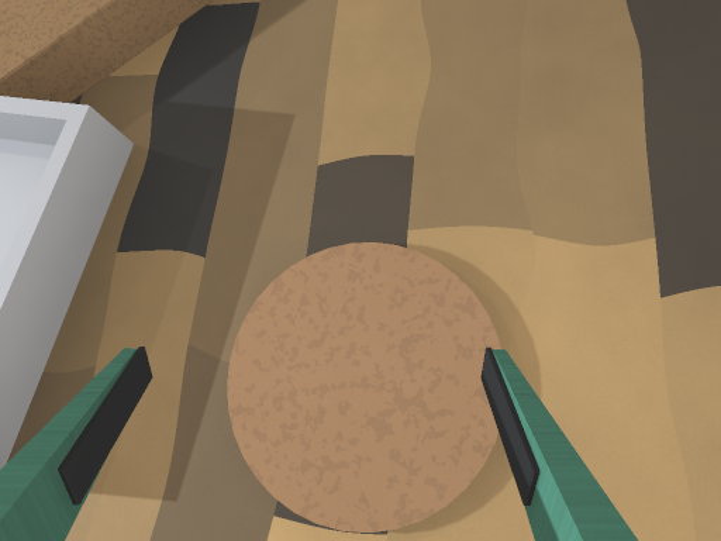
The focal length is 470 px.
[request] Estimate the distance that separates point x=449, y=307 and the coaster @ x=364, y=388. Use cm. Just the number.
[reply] 4.1
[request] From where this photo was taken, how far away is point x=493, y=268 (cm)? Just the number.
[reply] 17.1
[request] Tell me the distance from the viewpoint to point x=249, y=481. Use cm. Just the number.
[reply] 16.4
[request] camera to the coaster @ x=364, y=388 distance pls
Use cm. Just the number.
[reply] 16.2
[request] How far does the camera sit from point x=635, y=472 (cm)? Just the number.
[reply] 14.4
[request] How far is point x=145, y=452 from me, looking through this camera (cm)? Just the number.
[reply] 17.4
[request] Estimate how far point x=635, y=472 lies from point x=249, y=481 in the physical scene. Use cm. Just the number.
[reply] 12.5
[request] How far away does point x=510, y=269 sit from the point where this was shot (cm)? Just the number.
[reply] 16.9
